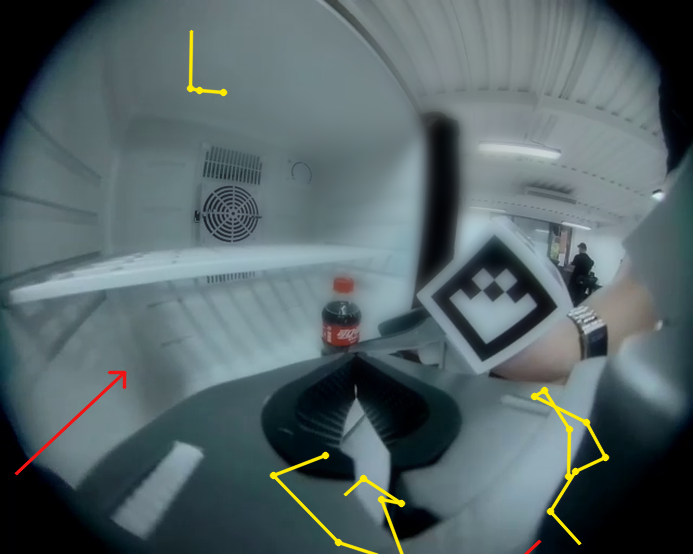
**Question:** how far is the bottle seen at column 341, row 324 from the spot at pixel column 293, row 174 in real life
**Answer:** 10.6 inches.

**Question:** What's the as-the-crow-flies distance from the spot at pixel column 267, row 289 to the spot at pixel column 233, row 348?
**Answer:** 4.8 inches.

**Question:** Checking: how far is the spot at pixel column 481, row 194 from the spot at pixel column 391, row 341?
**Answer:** 226.5 inches.

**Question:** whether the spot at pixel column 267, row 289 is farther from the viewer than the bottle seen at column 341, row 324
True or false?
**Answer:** True.

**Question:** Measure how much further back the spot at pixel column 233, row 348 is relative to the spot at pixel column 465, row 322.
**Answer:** 5.6 inches.

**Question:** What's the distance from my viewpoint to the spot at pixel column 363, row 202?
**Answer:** 10.3 inches.

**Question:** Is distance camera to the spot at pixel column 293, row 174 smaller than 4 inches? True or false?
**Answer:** False.

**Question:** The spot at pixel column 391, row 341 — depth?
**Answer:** 5.8 inches.

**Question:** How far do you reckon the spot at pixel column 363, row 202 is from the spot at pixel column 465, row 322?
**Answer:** 9.3 inches.

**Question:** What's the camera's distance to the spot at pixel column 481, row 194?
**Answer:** 147.7 inches.

